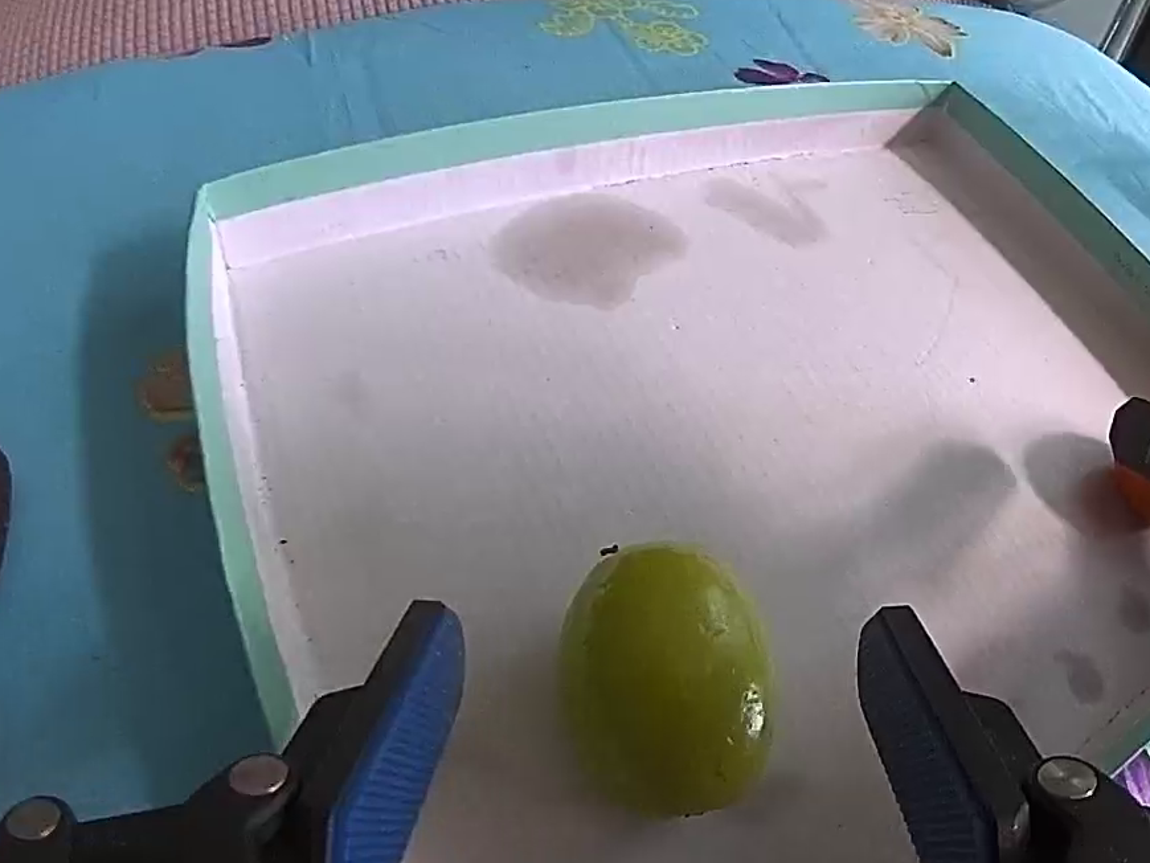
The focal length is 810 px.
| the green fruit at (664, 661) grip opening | 3.7 cm |
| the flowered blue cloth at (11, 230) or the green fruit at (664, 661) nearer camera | The green fruit |
